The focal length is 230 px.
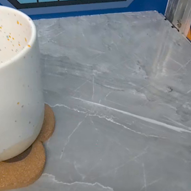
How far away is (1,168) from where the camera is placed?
0.185 meters

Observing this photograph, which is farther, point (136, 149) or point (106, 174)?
point (136, 149)

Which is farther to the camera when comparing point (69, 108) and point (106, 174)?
point (69, 108)

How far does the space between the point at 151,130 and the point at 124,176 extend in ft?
0.202

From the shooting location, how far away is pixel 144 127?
24.4cm

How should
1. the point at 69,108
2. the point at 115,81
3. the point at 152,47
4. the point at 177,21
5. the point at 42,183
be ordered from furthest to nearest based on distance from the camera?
the point at 177,21 → the point at 152,47 → the point at 115,81 → the point at 69,108 → the point at 42,183

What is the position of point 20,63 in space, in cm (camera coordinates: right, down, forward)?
(-4.7, -1.8, 14.0)

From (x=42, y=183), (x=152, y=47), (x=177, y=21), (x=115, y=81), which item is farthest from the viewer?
(x=177, y=21)

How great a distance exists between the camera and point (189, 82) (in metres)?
0.304

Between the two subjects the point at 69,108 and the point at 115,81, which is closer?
the point at 69,108

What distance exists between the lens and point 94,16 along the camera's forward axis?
42.7cm

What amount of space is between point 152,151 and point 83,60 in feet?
0.516

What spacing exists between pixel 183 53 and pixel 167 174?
0.661 ft

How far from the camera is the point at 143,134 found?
23.6 cm

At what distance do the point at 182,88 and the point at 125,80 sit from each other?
0.227 ft

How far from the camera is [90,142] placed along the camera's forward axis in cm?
22.3

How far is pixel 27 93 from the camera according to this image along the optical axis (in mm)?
156

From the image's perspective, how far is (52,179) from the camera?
0.622 ft

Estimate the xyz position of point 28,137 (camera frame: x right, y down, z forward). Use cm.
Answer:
(-5.5, 3.2, 17.9)

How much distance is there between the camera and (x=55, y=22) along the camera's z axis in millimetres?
401

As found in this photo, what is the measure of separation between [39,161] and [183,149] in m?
0.138

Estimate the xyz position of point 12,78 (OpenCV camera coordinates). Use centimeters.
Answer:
(-5.2, -0.9, 13.8)
